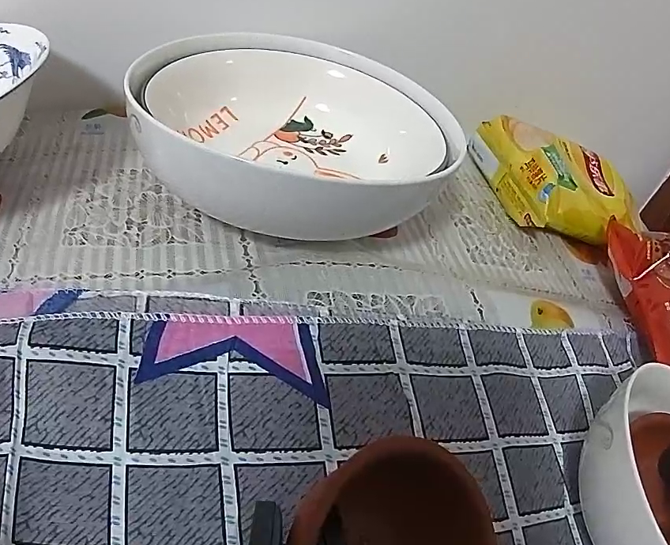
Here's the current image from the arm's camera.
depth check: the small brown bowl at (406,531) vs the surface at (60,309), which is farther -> That would be the surface at (60,309).
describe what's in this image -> Several bowls, white and brown, sit on and around patterned cloths, with a yellow snack bag and a red packet on the right and a pale wall behind.
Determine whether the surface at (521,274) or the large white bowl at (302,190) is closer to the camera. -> The large white bowl at (302,190) is nearer the lens.
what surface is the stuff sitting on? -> A surface covered with a lacy patterned tablecloth and a grey checked cloth.
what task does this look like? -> Possibly handling or stacking bowls
